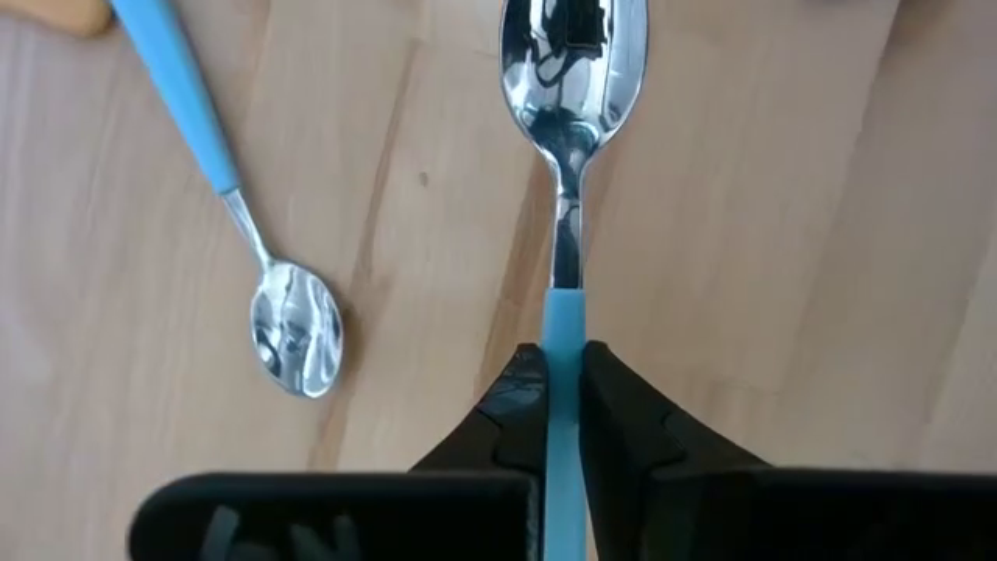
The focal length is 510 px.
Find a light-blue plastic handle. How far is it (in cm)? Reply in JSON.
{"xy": [184, 92], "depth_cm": 15.6}
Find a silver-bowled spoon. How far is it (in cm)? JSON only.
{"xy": [296, 312], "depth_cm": 15.3}
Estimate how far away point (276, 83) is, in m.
0.160
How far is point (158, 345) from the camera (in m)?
0.166
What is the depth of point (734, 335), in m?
0.157
